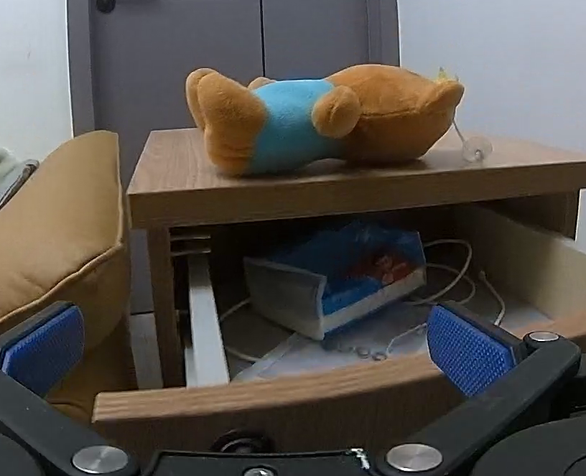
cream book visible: no
wooden nightstand (x, y): <528, 169>
